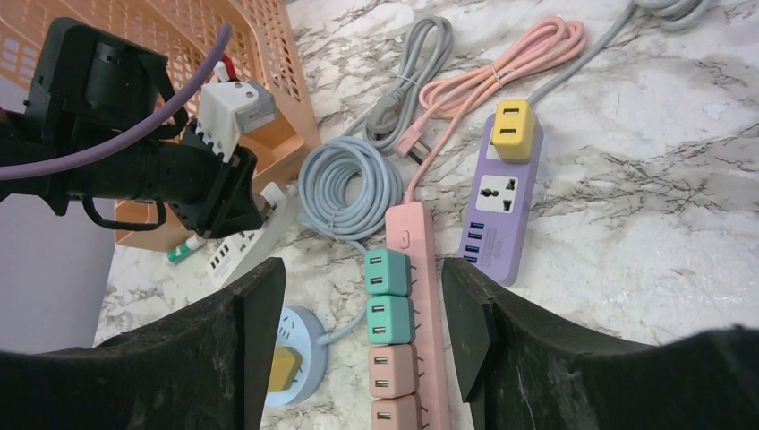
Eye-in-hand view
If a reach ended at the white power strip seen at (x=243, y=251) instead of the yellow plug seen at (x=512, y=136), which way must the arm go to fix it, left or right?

right

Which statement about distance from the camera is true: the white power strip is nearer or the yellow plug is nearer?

the yellow plug is nearer

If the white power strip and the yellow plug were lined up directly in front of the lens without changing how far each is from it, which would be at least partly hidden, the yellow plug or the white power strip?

the white power strip

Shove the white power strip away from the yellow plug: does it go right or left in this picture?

left

